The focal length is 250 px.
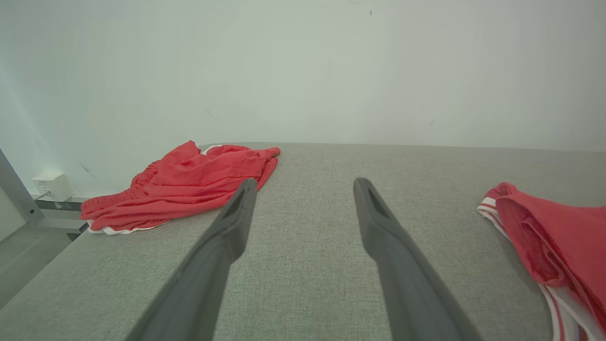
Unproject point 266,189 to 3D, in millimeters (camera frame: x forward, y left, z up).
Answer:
(338, 50, -26)

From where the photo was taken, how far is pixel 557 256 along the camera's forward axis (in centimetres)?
18.4

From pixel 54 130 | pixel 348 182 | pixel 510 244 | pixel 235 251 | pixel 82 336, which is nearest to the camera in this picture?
pixel 235 251

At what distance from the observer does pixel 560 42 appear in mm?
513

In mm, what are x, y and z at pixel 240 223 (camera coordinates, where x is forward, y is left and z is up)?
(82, 21, -18)

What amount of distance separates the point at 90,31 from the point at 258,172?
2.065ft

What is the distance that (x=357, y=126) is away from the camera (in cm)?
63.3

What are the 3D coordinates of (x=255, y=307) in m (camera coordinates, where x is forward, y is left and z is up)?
(0.199, 0.039, -0.116)

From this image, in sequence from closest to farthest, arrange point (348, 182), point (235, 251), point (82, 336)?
point (235, 251) < point (82, 336) < point (348, 182)

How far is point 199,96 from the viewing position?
0.631 m

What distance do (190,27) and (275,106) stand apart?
10.39 inches

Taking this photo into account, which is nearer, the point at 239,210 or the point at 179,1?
the point at 239,210

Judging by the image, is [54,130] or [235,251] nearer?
[235,251]

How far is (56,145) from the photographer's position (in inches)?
28.83

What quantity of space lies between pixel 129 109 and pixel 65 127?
0.244 metres

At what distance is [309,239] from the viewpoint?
254mm

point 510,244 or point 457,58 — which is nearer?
point 510,244

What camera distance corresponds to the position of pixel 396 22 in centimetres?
52.8

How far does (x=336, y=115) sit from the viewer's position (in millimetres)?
625

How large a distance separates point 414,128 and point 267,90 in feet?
1.264

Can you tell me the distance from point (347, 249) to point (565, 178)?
0.371 m

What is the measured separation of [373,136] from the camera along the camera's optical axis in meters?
0.642

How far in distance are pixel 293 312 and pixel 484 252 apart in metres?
0.194
